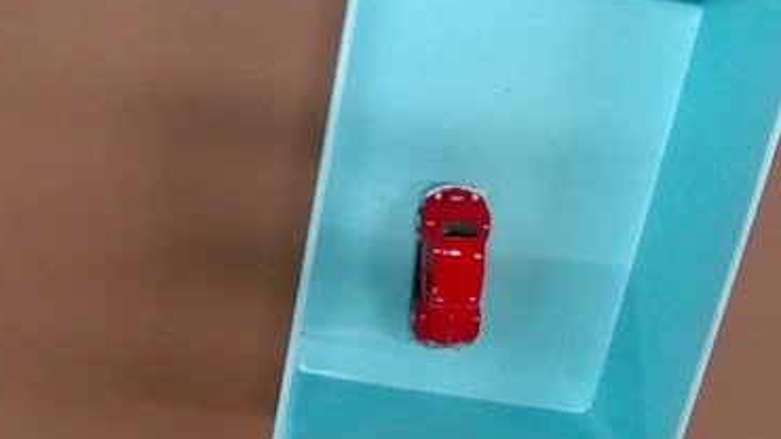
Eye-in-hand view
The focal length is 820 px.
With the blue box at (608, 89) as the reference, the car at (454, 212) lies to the left in the picture.
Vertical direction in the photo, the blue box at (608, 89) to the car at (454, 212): down.
